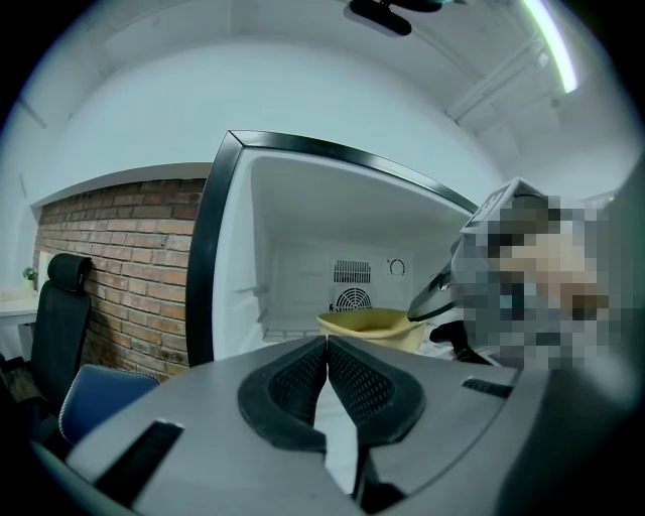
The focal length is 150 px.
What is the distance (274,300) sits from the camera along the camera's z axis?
0.294m

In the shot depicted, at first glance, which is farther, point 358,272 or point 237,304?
point 358,272

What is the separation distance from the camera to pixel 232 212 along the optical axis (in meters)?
0.094

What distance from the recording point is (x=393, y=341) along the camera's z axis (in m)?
0.149

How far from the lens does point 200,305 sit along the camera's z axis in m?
0.081

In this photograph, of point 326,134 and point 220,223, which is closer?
point 220,223

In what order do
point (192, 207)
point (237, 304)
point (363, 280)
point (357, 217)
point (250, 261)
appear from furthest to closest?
1. point (192, 207)
2. point (363, 280)
3. point (357, 217)
4. point (250, 261)
5. point (237, 304)

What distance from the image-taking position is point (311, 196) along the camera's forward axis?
151mm

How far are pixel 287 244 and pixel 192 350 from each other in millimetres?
254

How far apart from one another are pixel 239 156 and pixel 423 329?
0.898 feet

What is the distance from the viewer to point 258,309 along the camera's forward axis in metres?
0.191

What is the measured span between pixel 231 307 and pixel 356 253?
0.955 ft

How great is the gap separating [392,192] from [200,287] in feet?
0.604

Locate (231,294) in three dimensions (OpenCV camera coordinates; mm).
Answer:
(-67, 27, 99)

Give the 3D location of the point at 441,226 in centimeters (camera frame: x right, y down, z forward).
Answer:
(18.1, -4.8, 19.4)

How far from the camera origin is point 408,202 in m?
0.152

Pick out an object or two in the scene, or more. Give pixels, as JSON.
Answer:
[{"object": "brick wall", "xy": [121, 272]}, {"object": "container", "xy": [368, 325]}]

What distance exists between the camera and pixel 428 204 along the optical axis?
0.150 metres
